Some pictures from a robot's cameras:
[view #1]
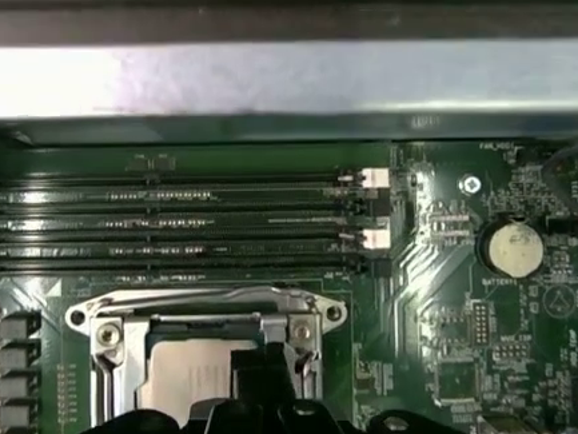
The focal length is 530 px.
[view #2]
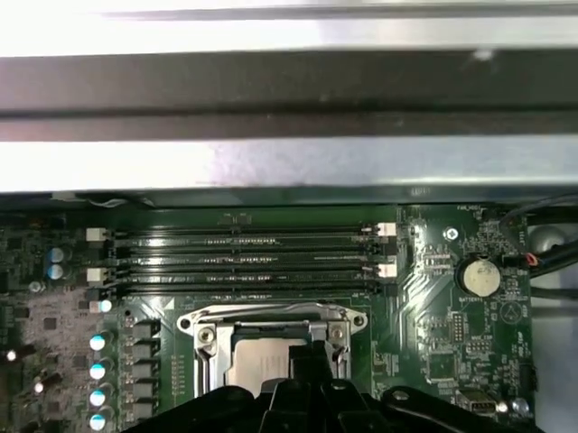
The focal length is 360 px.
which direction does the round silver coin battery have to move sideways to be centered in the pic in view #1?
Left
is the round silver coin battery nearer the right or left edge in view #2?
Right
